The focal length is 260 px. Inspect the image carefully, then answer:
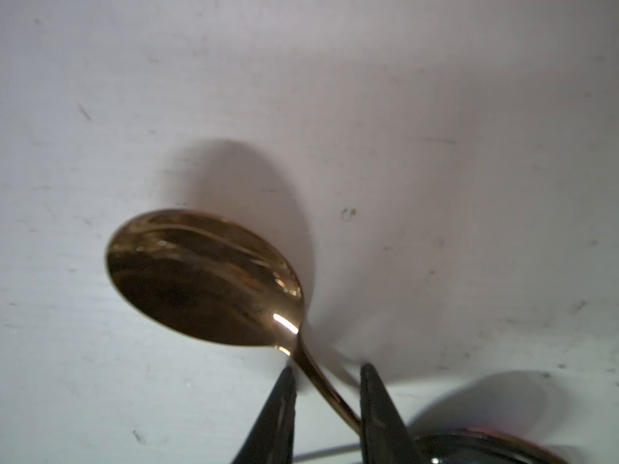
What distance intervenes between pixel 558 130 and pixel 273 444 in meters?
0.100

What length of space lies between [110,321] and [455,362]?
4.51 inches

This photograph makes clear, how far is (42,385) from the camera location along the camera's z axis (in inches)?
3.84

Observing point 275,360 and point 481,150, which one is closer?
point 481,150

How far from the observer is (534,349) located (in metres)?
0.084

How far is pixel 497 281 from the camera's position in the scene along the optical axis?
75mm

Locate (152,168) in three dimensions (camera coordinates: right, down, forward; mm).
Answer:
(-39, -15, 68)

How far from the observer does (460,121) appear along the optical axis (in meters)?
0.061

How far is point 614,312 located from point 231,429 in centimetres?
13.7

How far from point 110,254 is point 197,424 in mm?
72

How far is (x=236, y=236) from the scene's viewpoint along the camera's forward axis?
0.069 metres

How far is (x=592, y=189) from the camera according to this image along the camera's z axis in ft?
0.212

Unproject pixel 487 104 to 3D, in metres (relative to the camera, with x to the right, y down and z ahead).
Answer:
(0.042, -0.028, 0.059)

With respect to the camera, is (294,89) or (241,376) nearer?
(294,89)

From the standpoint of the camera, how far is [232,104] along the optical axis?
0.062 metres

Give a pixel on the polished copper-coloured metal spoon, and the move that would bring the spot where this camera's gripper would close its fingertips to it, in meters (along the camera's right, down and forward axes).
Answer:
(202,277), offset (-0.033, -0.039, -0.025)

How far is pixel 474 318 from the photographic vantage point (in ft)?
0.264
